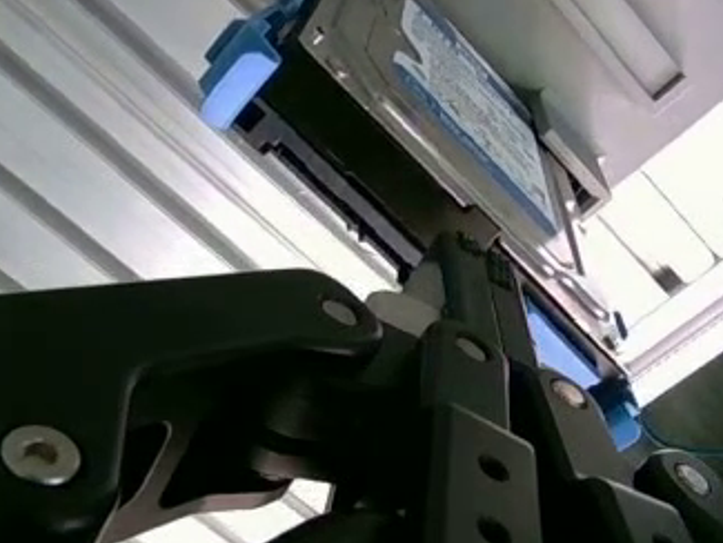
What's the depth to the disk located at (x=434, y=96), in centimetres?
Approx. 21.1 cm
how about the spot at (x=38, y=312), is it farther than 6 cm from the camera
Yes
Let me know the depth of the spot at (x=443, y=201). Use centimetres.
Approx. 17.7 cm
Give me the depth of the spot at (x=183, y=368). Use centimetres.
Approx. 9.4 cm
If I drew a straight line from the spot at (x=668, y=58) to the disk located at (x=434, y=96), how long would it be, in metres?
Approx. 0.126 m
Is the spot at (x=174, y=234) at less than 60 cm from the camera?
Yes
